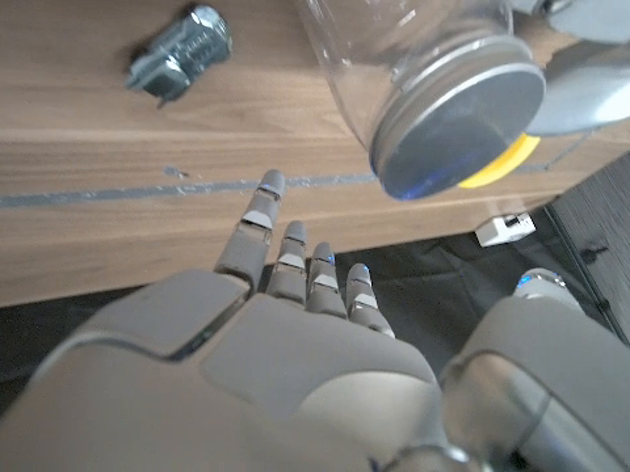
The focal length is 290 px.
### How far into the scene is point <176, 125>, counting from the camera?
262 mm

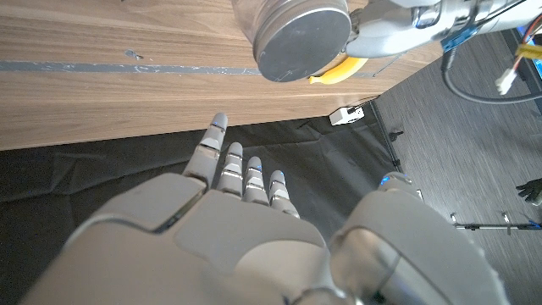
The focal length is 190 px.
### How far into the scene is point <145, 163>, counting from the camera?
485 mm

